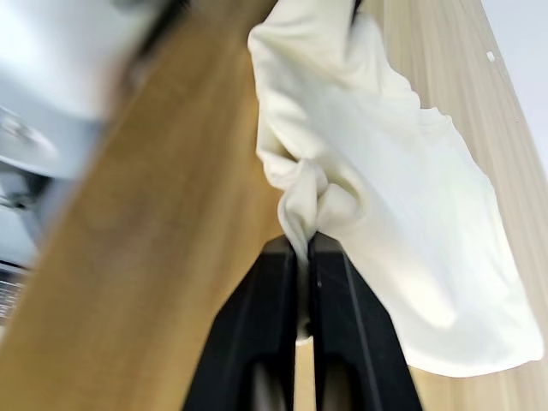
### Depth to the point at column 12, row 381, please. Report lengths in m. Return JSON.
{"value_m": 0.092}

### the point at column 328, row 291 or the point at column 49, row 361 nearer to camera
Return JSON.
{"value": "point at column 328, row 291"}

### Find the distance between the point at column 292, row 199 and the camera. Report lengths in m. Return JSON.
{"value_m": 0.087}

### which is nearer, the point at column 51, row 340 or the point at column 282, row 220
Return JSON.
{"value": "point at column 282, row 220"}

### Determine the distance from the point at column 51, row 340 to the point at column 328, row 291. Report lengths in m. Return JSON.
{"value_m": 0.115}

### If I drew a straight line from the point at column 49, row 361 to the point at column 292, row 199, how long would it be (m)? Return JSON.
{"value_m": 0.115}

